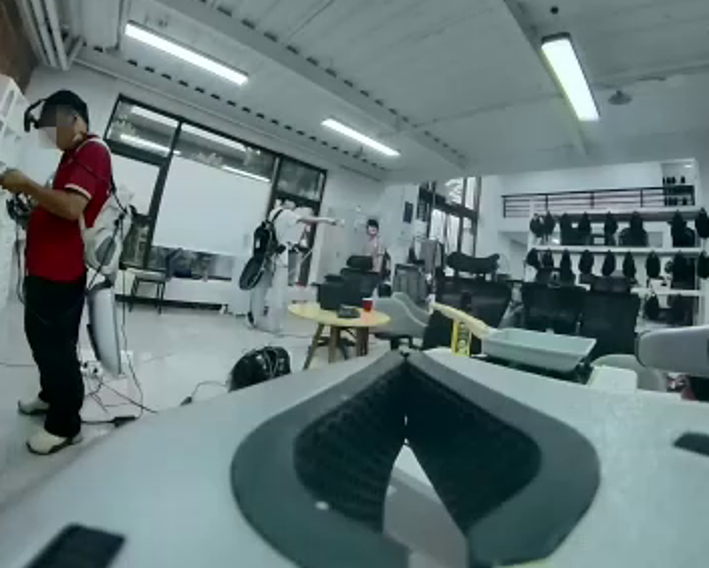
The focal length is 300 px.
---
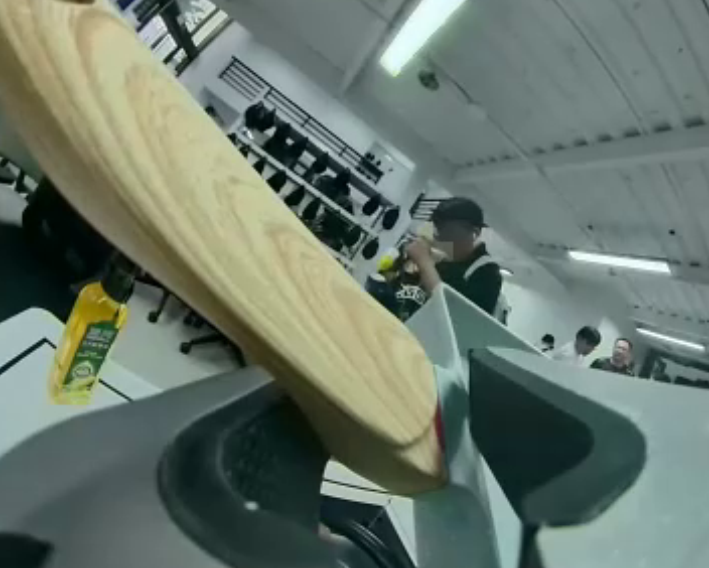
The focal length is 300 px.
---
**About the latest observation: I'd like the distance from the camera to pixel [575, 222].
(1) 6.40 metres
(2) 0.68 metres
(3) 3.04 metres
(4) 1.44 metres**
(3)

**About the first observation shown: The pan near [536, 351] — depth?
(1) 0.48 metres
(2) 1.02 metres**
(1)

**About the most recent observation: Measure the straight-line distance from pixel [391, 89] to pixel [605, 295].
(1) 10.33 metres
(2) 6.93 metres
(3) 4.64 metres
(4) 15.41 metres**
(3)

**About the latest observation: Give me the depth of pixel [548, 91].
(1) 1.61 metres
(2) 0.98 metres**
(1)

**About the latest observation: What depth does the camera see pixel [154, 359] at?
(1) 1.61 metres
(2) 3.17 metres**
(1)

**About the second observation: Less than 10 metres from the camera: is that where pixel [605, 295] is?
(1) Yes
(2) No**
(1)

